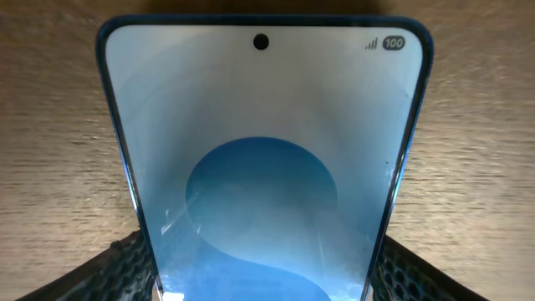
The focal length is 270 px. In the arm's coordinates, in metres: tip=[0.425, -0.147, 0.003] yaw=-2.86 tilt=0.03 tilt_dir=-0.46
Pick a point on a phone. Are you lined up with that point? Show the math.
Phone: pixel (264, 104)
Where the gripper would land: (265, 246)
Error right in the image: about 0.000 m
Error up in the image: about 0.054 m
Image right, in the arm's axes = (cos(yaw), sin(yaw)) = (cos(-2.86), sin(-2.86)) = (-0.961, -0.278)
Image up, in the arm's axes = (-sin(yaw), cos(yaw)) = (0.278, -0.961)
Move = error right * image right + error up * image up = 0.000 * (-0.961, -0.278) + 0.054 * (0.278, -0.961) = (0.015, -0.052) m
Goal = tip + move = (0.425, -0.147) + (0.015, -0.052) = (0.440, -0.199) m
Distance to move = sqrt(0.015^2 + (-0.052)^2) = 0.054 m
Lined up (within 0.02 m)? 0.054 >= 0.02, so no
